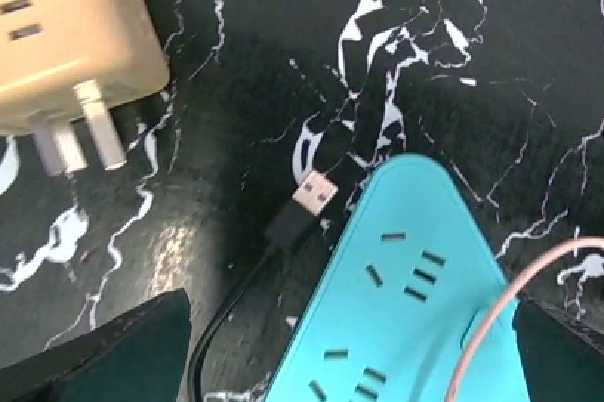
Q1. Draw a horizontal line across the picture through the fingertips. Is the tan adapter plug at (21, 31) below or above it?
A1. above

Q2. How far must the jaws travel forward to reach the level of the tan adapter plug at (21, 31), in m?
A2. 0.045 meters

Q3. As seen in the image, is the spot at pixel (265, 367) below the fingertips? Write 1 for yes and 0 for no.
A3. 1

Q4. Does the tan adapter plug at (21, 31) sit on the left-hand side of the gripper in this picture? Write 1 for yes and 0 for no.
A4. 1

